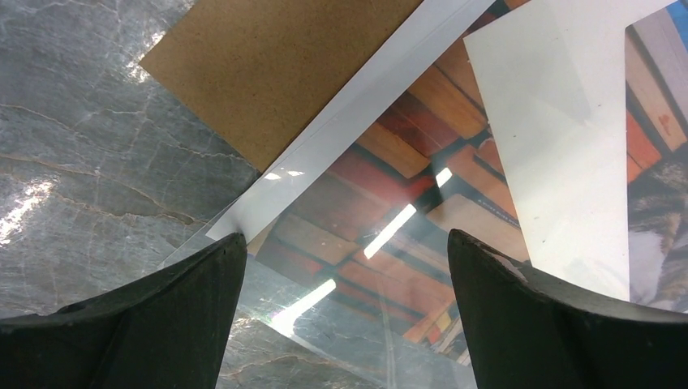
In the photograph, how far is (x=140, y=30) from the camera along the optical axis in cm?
10.0

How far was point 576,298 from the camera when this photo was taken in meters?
0.08

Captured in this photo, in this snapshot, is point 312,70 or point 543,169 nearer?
point 312,70

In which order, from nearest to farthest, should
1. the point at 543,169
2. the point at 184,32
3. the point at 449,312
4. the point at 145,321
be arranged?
the point at 145,321 → the point at 184,32 → the point at 543,169 → the point at 449,312

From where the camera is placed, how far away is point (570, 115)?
134 millimetres

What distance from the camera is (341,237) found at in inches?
6.15

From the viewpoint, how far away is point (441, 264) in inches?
6.90

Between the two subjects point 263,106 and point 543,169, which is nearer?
point 263,106

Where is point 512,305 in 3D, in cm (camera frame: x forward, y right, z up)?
(9.0, 4.2, -2.8)

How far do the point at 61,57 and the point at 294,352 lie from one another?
0.586 ft

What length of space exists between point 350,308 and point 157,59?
0.14 metres

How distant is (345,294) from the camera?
0.18 m

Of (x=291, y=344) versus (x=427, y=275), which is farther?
(x=291, y=344)

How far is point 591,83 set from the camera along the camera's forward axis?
12.7 cm

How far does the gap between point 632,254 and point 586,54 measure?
13.1 centimetres

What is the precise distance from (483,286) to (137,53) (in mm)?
126

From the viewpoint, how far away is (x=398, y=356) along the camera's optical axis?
224 mm

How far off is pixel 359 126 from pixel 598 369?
94 millimetres

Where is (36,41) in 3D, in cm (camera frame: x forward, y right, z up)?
(9.8, -8.9, 4.3)

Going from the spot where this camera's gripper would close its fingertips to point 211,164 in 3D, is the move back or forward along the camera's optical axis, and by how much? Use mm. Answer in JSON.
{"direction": "back", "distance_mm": 21}

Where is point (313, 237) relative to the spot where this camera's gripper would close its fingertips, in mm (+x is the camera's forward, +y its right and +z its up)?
(5, -14, 0)

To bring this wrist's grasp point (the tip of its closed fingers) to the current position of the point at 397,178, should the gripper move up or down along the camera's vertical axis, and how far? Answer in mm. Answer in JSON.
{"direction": "up", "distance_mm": 25}

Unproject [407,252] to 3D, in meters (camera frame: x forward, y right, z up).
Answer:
(0.167, 0.028, -0.027)

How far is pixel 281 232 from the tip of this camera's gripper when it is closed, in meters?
0.03

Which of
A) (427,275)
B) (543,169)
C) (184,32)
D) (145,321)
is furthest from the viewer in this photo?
(427,275)

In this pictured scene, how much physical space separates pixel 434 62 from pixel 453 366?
0.693 ft

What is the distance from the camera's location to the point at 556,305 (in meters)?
0.07
